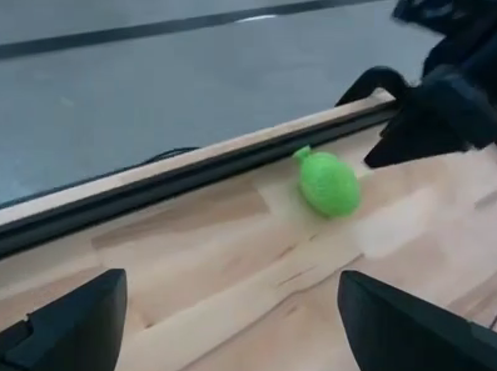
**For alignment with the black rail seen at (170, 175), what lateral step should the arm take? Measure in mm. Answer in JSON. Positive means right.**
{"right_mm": -36}

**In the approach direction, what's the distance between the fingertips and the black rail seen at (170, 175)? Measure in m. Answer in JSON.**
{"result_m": 0.27}

